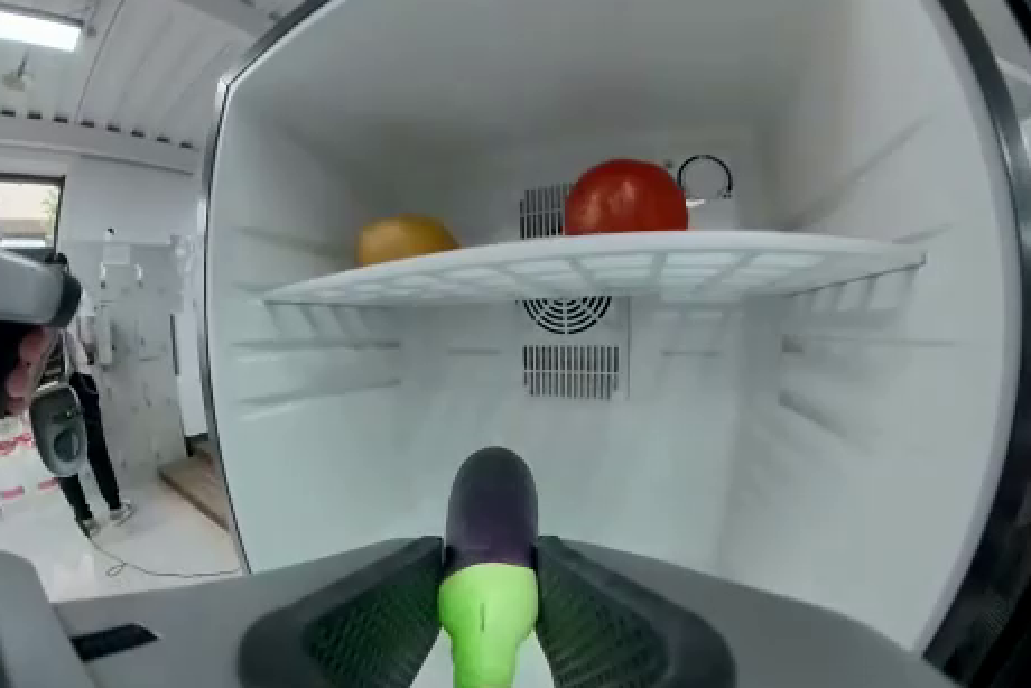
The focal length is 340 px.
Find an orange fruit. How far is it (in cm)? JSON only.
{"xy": [409, 243], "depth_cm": 23.1}
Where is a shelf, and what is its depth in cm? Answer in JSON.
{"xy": [758, 265], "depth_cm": 12.2}
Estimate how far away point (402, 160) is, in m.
0.30
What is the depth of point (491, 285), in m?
0.21
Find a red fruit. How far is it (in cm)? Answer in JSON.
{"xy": [624, 196], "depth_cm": 16.8}
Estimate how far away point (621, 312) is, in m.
0.28
